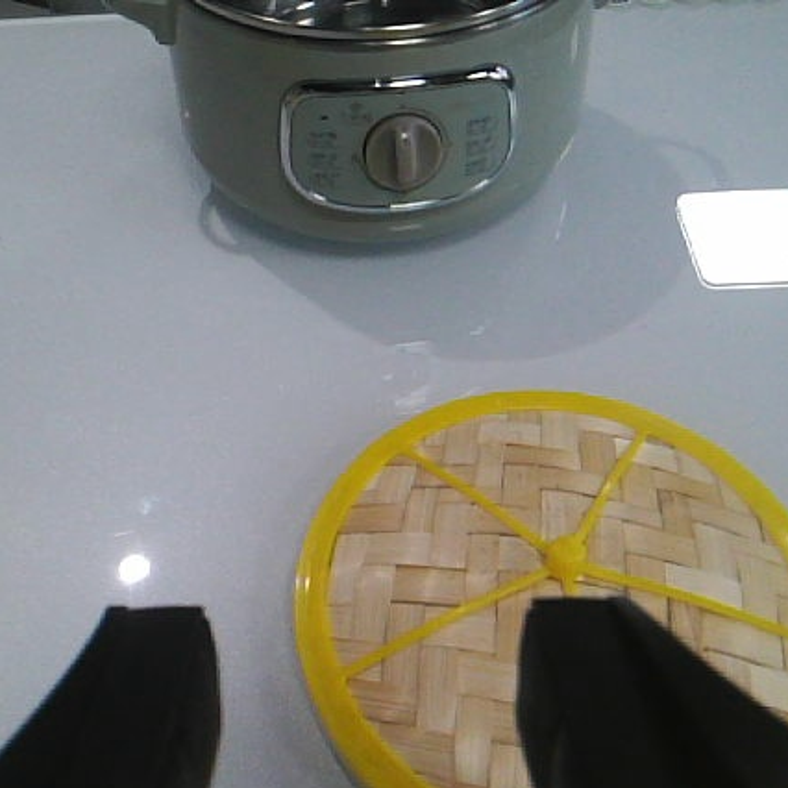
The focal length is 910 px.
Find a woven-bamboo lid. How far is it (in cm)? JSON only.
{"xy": [502, 500], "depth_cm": 39.1}
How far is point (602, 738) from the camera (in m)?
0.084
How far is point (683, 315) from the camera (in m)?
0.502
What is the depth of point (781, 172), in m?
0.573
